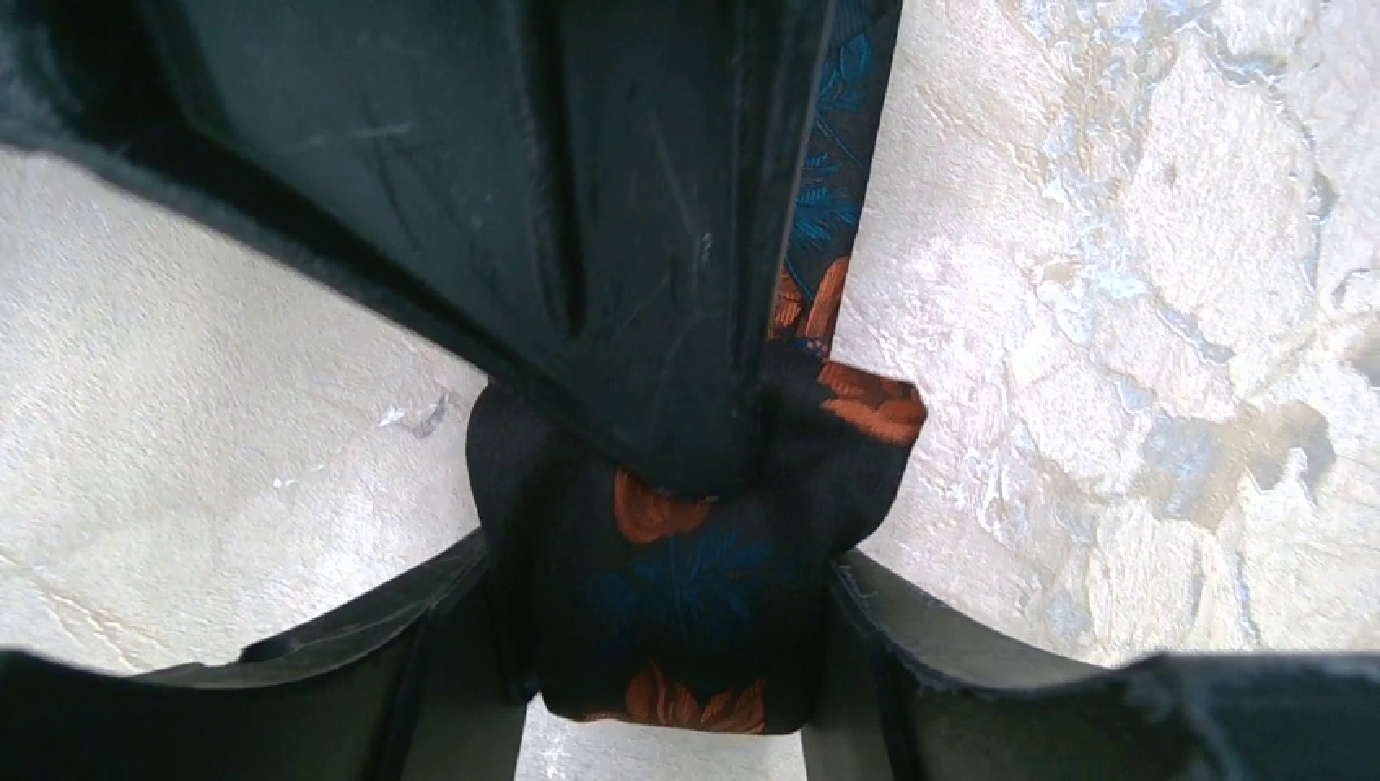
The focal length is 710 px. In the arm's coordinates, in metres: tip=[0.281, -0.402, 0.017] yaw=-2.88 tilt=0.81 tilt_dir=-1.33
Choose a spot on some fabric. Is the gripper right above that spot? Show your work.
Fabric: at (658, 593)
Spot straight below the gripper: (664, 509)
Error right in the picture ≈ 0.000 m
Error up in the picture ≈ -0.004 m
Picture right, in the arm's axes = (cos(yaw), sin(yaw)) = (cos(-2.88), sin(-2.88)) = (-0.966, -0.259)
Picture up, in the arm's axes = (-sin(yaw), cos(yaw)) = (0.259, -0.966)
Move = error right × picture right + error up × picture up = 0.000 × (-0.966, -0.259) + (-0.004) × (0.259, -0.966) = (-0.001, 0.004) m
New position = tip + move = (0.281, -0.402) + (-0.001, 0.004) = (0.280, -0.398) m
Distance to move = √((-0.001)² + 0.004²) = 0.004 m
Lined up (within 0.02 m)? 0.004 < 0.02, so yes
